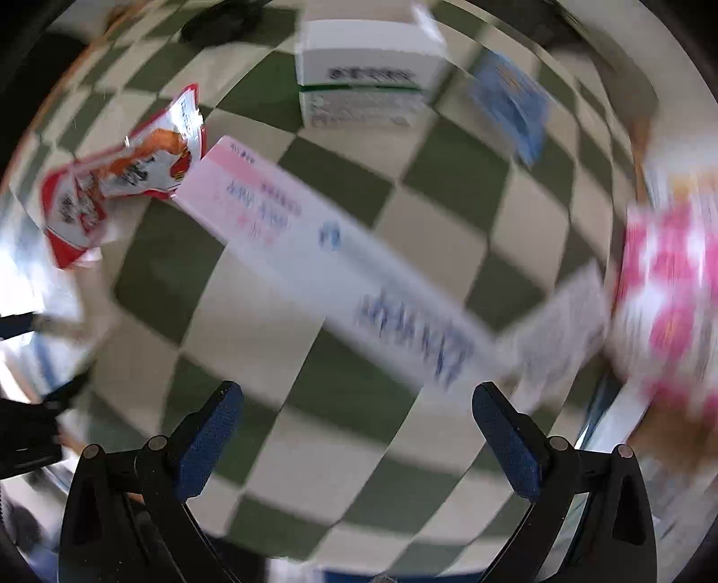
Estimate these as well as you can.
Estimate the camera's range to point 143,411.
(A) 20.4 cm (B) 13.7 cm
(B) 13.7 cm
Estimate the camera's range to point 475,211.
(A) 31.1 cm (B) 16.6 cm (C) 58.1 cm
(B) 16.6 cm
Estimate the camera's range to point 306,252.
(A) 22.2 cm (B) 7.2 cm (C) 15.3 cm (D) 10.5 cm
(C) 15.3 cm
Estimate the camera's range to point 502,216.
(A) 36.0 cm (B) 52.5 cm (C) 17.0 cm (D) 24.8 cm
(C) 17.0 cm
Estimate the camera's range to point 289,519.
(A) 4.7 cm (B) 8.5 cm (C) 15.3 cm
(C) 15.3 cm
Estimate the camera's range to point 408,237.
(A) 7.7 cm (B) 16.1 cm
(B) 16.1 cm
